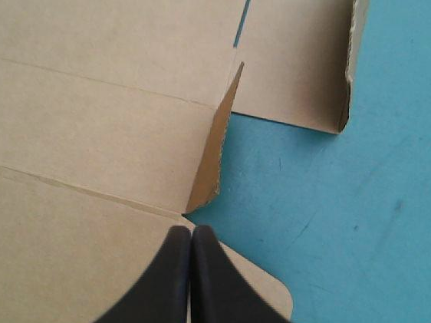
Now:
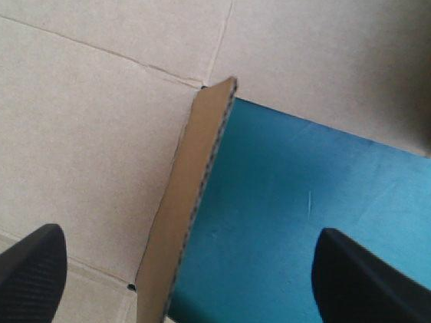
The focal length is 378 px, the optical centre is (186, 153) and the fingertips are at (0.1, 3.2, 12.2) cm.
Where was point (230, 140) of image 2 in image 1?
[233, 135]
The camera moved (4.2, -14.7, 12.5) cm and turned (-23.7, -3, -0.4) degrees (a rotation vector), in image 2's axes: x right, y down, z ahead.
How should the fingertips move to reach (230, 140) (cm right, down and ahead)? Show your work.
In image 1: (233, 135)
Lens distortion: small
Without the rotation = (233, 135) rotated by (23.7, 3, 0.4) degrees = (261, -35)
Parallax in y = -35 - 140 = -175 px
Pixels from centre = -35 - 153 = -188 px
Depth = (focal length * move down - pixels from centre * move ahead) / parallax = (378 * (-14.7) - (-188) * 12.5) / (-175) = (-5556.6 - (-2350)) / (-175) = -3206.6 / (-175) = 18.3 cm
Right of the camera = (x - centre x) * depth / focal length = (230 - 186) * 18.3 / 378 = 2.1 cm
Down from the camera = (y - centre y) * depth / focal length = (140 - 153) * 18.3 / 378 = -0.6 cm
Offset = (right, down, depth) - fingertips = (2.1, -0.6, 18.3) - (0.1, 3.2, 12.2) = (2.0, -3.8, 6.1) cm
Between the fingers? no
